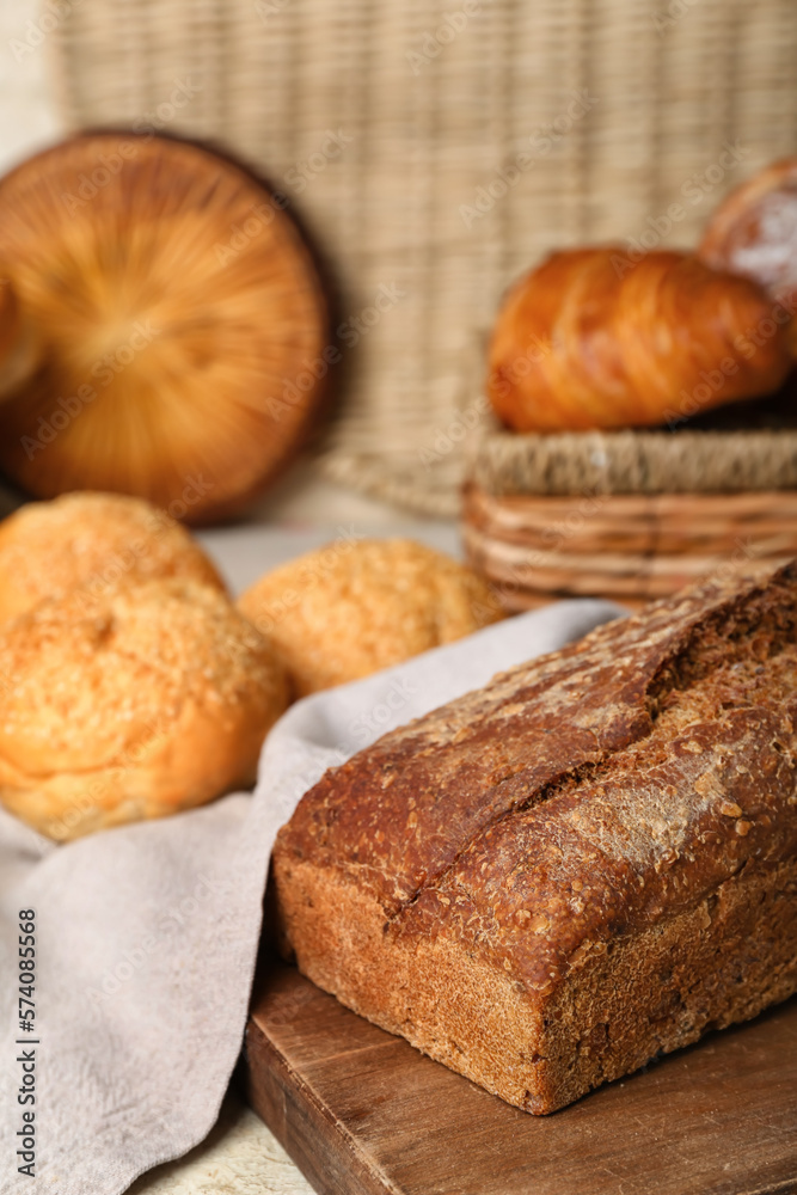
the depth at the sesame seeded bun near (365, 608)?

77.4 cm or so.

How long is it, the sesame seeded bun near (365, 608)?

It's 9.8 cm long.

